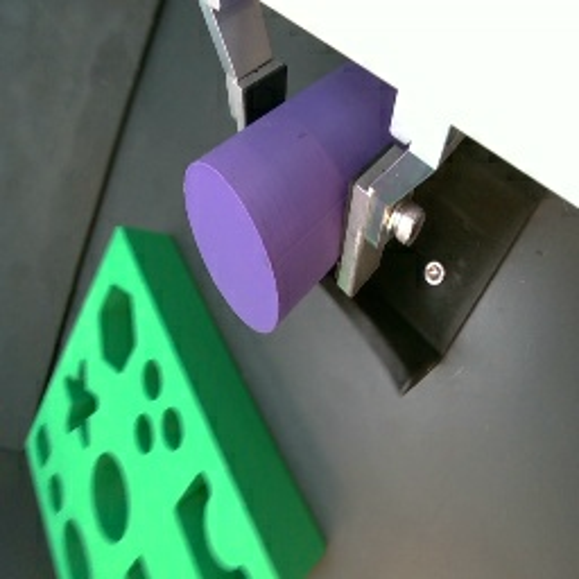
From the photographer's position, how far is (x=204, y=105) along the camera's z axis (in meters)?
0.296

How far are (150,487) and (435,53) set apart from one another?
0.263 meters

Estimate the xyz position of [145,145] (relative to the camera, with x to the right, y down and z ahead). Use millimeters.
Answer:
(-131, -105, 339)

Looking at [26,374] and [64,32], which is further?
[26,374]

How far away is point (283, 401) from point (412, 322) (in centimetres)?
10.0

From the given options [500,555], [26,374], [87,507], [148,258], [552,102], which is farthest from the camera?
[26,374]

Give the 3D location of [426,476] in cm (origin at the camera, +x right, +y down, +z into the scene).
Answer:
(8.1, 7.8, 19.7)

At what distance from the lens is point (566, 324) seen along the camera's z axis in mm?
164

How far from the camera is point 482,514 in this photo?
182 millimetres

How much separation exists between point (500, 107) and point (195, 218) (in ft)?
0.356

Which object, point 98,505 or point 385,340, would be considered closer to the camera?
point 385,340

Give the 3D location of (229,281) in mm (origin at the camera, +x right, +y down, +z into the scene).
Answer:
(-21, -3, 141)

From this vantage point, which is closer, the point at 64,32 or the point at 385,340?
the point at 385,340

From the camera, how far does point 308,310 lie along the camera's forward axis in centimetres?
24.0

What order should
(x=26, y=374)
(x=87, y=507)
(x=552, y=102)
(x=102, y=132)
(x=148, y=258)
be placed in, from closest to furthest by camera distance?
1. (x=552, y=102)
2. (x=148, y=258)
3. (x=87, y=507)
4. (x=102, y=132)
5. (x=26, y=374)

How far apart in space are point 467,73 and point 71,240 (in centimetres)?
41.4

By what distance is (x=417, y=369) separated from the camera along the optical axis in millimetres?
144

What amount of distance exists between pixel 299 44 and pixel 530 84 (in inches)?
8.56

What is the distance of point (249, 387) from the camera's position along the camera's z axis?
0.874ft

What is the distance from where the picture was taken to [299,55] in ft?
0.806

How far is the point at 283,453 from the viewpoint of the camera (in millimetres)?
249

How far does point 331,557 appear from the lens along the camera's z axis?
0.228 meters

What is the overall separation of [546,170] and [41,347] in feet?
1.629
